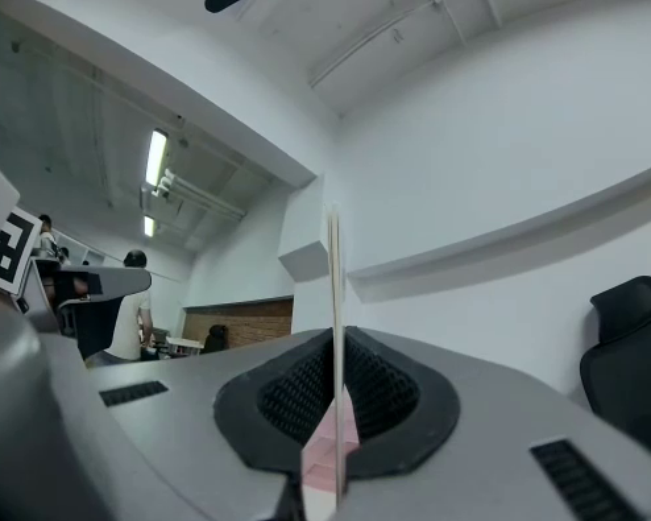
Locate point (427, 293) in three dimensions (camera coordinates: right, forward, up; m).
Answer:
(0.474, 0.869, -0.166)

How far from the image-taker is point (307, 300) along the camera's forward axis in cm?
121.3

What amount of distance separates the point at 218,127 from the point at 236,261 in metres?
1.933

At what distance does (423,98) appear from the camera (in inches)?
38.63

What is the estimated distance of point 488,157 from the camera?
633mm

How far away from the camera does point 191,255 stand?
5721mm

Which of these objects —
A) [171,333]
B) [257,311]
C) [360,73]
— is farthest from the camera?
[171,333]

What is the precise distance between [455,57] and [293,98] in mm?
1335

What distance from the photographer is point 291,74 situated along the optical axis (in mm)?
1292

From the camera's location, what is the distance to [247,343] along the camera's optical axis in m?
2.050

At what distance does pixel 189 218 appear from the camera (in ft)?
12.983

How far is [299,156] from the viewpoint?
46.82 inches

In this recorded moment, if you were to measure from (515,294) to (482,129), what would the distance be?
77.7 cm

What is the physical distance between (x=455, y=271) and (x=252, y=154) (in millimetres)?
1326

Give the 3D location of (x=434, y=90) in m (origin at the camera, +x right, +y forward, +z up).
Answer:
(0.730, 0.930, 1.134)

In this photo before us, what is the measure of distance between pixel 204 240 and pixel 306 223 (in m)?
4.754

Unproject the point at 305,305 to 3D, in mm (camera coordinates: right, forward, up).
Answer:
(-125, 1221, -274)

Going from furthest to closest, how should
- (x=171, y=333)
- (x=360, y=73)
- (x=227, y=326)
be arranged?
(x=171, y=333), (x=227, y=326), (x=360, y=73)

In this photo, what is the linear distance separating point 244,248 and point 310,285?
1642 millimetres

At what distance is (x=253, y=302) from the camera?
2.017 metres

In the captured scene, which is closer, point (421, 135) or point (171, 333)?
point (421, 135)

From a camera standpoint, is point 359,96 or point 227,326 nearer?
point 359,96

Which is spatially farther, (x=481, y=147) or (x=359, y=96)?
(x=359, y=96)
